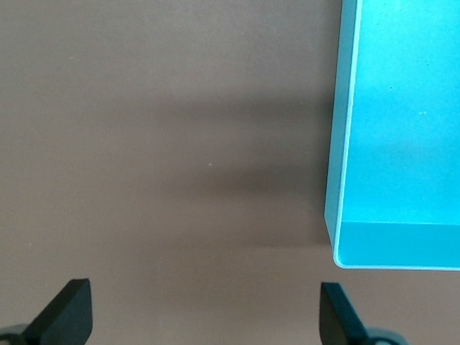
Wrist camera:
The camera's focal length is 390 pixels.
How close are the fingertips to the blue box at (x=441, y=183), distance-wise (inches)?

17.6 inches

